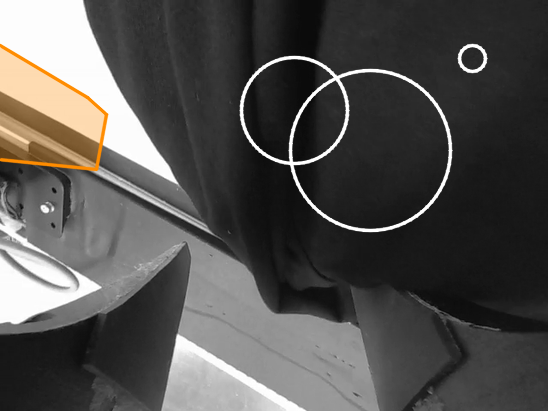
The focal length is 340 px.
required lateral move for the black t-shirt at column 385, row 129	Right
